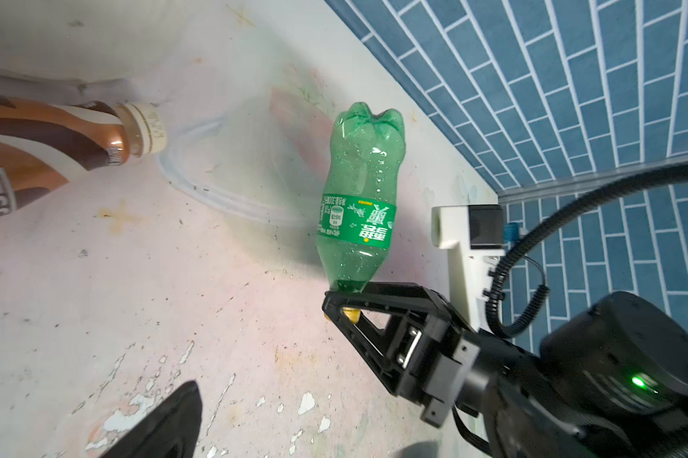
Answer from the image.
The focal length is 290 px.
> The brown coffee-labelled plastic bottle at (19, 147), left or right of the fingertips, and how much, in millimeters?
left 152
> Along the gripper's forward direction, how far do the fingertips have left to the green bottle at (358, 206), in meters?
0.128
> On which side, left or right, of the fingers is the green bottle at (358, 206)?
right
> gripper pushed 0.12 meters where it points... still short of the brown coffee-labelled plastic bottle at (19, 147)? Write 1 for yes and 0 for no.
0
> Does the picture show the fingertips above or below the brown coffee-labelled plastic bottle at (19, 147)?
below
